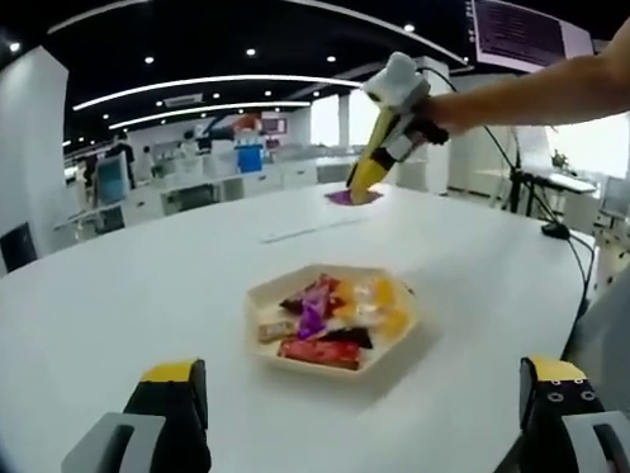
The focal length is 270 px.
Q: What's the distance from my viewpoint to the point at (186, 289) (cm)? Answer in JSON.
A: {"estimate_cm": 43}
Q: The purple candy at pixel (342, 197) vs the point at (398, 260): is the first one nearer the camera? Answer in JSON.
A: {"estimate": true}
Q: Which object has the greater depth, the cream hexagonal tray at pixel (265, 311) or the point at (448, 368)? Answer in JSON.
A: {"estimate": "cream hexagonal tray at pixel (265, 311)"}
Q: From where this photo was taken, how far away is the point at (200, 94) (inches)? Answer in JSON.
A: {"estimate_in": 208}
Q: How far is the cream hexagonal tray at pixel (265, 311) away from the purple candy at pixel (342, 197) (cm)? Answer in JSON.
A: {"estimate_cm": 18}
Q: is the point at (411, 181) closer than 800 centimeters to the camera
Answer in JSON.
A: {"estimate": true}
